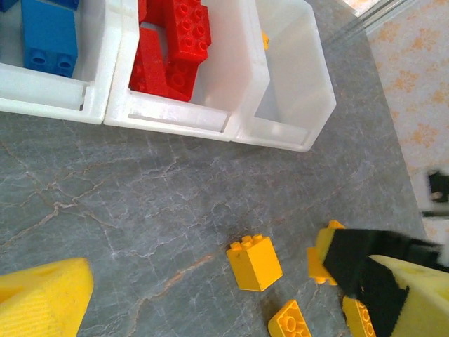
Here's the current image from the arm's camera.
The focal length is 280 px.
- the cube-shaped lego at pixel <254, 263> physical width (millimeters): 44
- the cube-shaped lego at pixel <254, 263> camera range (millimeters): 243
